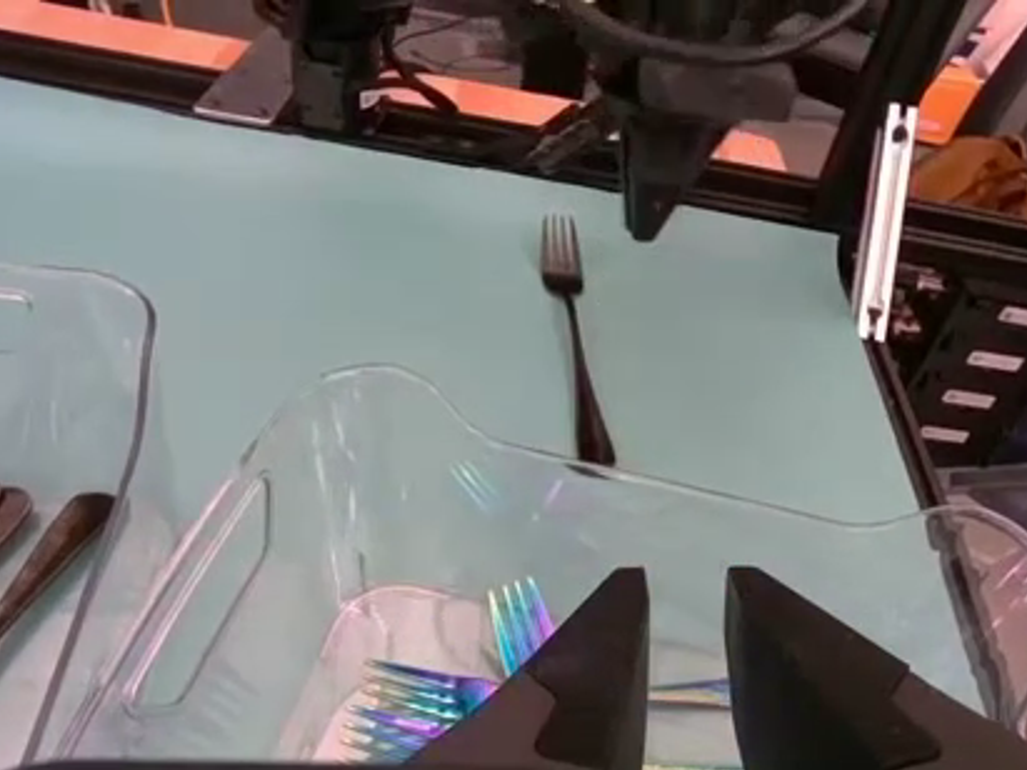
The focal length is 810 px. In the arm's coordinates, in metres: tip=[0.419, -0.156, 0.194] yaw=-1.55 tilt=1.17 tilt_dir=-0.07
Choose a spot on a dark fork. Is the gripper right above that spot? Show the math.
Dark fork: pixel (558, 248)
Where the gripper would land: below the picture
Error right in the picture ≈ -0.006 m
Error up in the picture ≈ 0.396 m
Picture right, in the arm's axes = (cos(yaw), sin(yaw)) = (cos(-1.55), sin(-1.55)) = (0.021, -1.000)
Picture up, in the arm's axes = (-sin(yaw), cos(yaw)) = (1.000, 0.021)
Move = error right · picture right + error up · picture up = -0.006 · (0.021, -1.000) + 0.396 · (1.000, 0.021) = (0.396, 0.014) m
New position = tip + move = (0.419, -0.156) + (0.396, 0.014) = (0.815, -0.142) m
Distance to move = √(0.396² + 0.014²) = 0.396 m
Lined up (within 0.02 m)? 0.396 ≥ 0.02, so no
